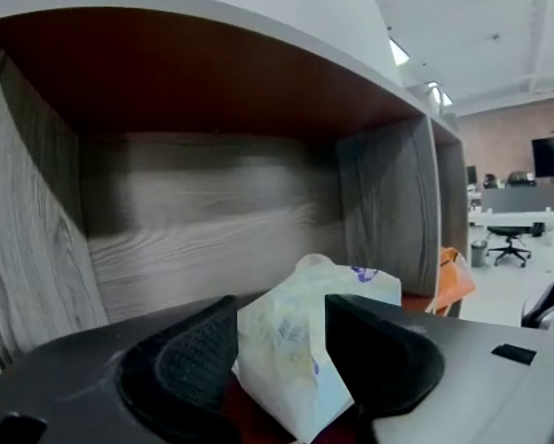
Checking: how far is point [183, 298] from my camera right now?

The picture puts point [183, 298] at a depth of 0.176 m.

So how far away from us is point [298, 227] in this picture?

In this image, the depth of point [298, 227] is roughly 0.245 m.

Along the viewing direction, how far away is point [240, 43]?

From the viewpoint of this photo, point [240, 43] is 0.065 m away.

